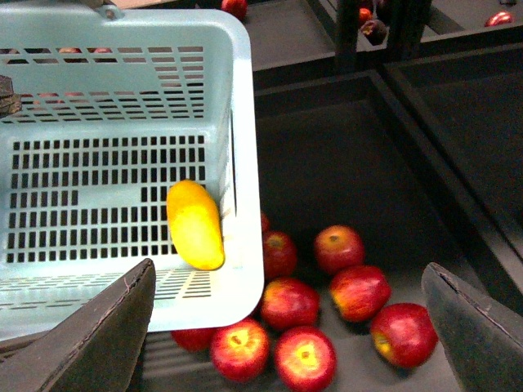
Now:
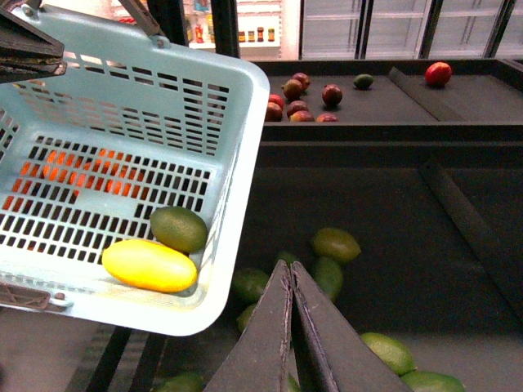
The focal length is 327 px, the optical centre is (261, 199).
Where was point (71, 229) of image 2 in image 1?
[84, 230]
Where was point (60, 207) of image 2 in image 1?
[65, 212]
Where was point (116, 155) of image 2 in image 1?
[101, 142]
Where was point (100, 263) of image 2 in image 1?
[124, 255]
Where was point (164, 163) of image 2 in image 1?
[154, 138]
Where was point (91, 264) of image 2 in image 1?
[116, 258]
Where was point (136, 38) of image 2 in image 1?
[80, 16]
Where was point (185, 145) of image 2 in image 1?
[169, 115]
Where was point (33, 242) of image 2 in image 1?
[53, 252]
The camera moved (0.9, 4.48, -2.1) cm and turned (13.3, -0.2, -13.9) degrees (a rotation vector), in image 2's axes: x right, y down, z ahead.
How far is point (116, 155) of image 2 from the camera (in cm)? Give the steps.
In image 1: (101, 142)
Lens distortion: small
Without the rotation = (101, 142) rotated by (-13.3, 0.2, 13.9) degrees = (115, 182)
Disparity in y = 182 - 155 = 27 px
Pixels from centre = 182 - 199 = -17 px
Depth = (focal length * move down - pixels from centre * move ahead) / disparity = (327 * 4.48 - (-17) * (-2.1)) / 27 = (1464.96 - 35.7) / 27 = 1429.26 / 27 = 52.9 cm
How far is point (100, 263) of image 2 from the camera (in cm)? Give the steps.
In image 1: (124, 255)
Lens distortion: small
Without the rotation = (124, 255) rotated by (-13.3, 0.2, 13.9) degrees = (98, 299)
Disparity in y = 299 - 263 = 36 px
Pixels from centre = 299 - 199 = 100 px
Depth = (focal length * move down - pixels from centre * move ahead) / disparity = (327 * 4.48 - 100 * (-2.1)) / 36 = (1464.96 - (-210)) / 36 = 1674.96 / 36 = 46.5 cm
